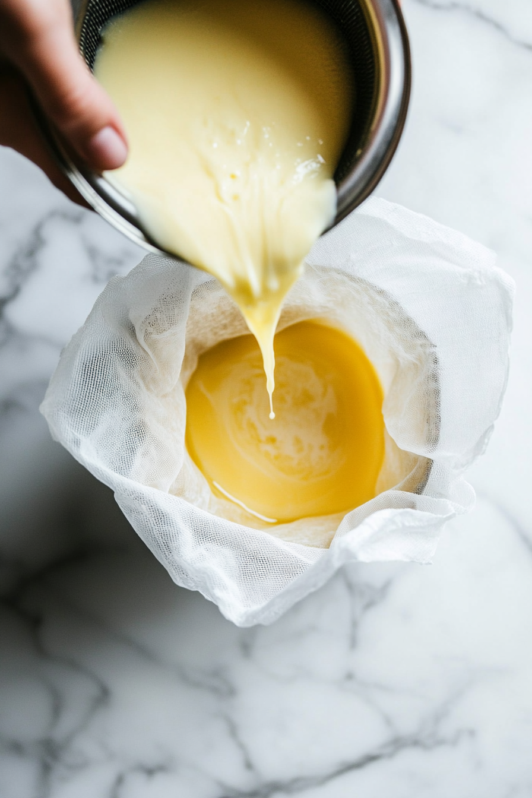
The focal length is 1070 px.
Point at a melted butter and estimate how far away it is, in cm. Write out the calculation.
Pixel: (301, 430)
Endpoints: (187, 400), (382, 446)
Apparent size = √((382 - 187)² + (446 - 400)²) = 200 px
True size ≈ 9.7 cm
Depth = focal length × true size / apparent size = 1070 × 9.7 / 200 = 51.9 cm
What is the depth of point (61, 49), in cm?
35.2
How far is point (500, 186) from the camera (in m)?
0.52
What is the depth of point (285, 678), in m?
0.48
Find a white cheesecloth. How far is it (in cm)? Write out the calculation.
Pixel: (405, 345)
Endpoints: (92, 472), (510, 322)
Apparent size = √((510 - 92)² + (472 - 322)²) = 444 px
True size ≈ 18.6 cm
Depth = focal length × true size / apparent size = 1070 × 18.6 / 444 = 44.8 cm
